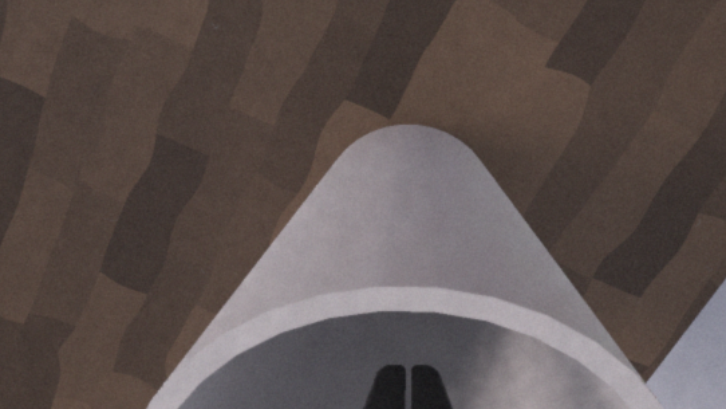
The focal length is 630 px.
- wrist-cam gripper alignment to the cup located at <406, 256>: left 0.0 centimeters and up 2.8 centimeters
- fingertip-to-spot at <220, 209> lateral offset: left 5.6 centimeters
- the spot at <209, 256> lateral side relative to the gripper: left
- remaining fingertip advance to the spot at <220, 209>: 8.9 centimeters
